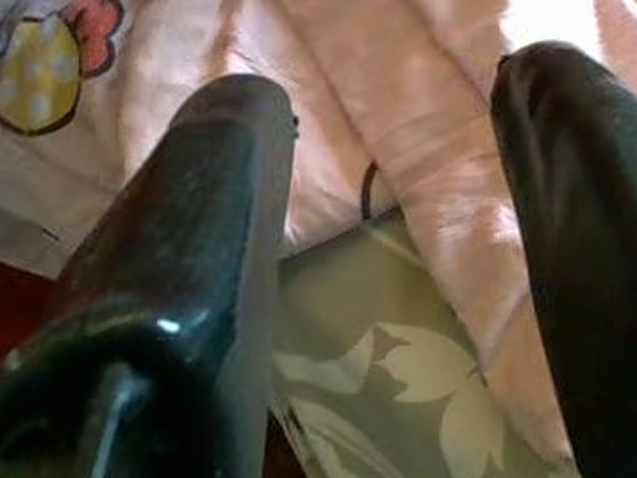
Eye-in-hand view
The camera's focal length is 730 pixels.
depth of the grey floral sheet @ (404, 414)
Reply in plain English.
Answer: Relative to the camera, the grey floral sheet @ (404, 414) sits at a depth of 32.5 centimeters.
How far is the surface at (238, 148) to the grey floral sheet @ (404, 414)? Reply in plain English.
Answer: The estimated distance from the grey floral sheet @ (404, 414) to the surface at (238, 148) is 27.1 centimeters.
In terms of depth, which comes first from the camera: the surface at (13, 239) or the surface at (298, 266)? Reply in plain English.
Answer: For the surface at (13, 239) versus the surface at (298, 266), closer to the camera is the surface at (298, 266).
Is the surface at (488, 346) at a shallower depth than the surface at (238, 148)?
Answer: No
Report the depth value at the surface at (109, 304). Reply in plain English.
Answer: As far as I can tell, the surface at (109, 304) is 7.0 centimeters from the camera.
Find the distance between the surface at (143, 107) and the camera. Reply in plain English.
Answer: The camera sees the surface at (143, 107) at a depth of 32.9 centimeters.
how far the surface at (143, 107) from the surface at (488, 346)
Reply in plain English.
Answer: From the surface at (143, 107) to the surface at (488, 346) it is 18.5 centimeters.
